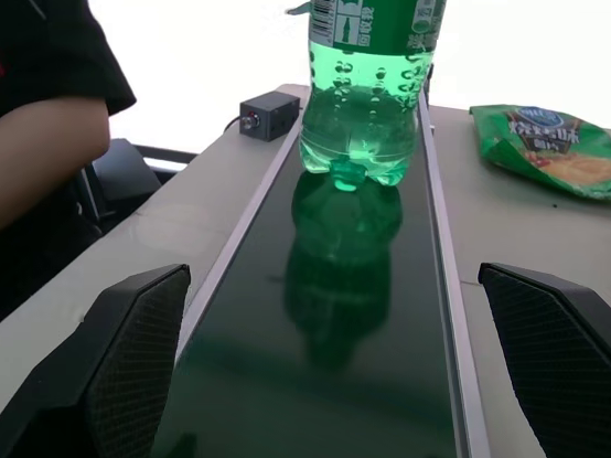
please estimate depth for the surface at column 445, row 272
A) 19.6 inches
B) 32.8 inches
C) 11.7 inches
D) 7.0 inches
D
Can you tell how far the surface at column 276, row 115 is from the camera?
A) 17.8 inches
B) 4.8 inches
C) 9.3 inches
A
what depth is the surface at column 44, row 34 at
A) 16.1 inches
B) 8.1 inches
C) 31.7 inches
A
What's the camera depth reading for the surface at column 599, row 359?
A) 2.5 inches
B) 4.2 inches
A
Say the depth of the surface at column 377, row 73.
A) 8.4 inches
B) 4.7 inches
A
